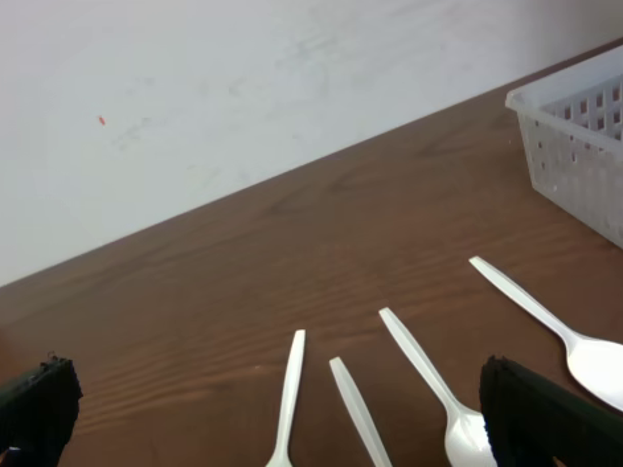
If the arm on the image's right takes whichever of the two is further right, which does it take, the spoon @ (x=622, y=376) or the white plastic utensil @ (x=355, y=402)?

the spoon

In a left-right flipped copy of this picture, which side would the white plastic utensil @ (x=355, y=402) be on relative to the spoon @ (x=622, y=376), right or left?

right

